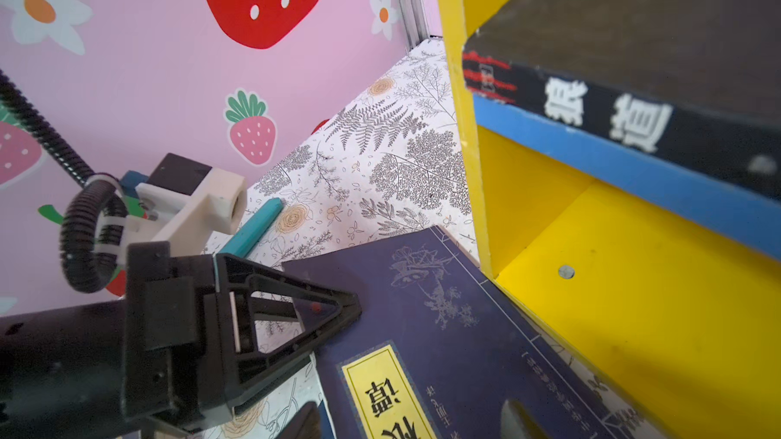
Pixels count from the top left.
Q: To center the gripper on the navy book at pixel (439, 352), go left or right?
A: Right.
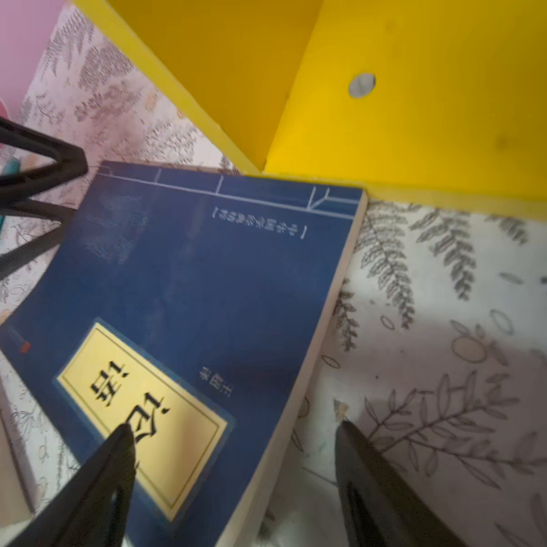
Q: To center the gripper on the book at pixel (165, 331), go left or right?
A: Left.
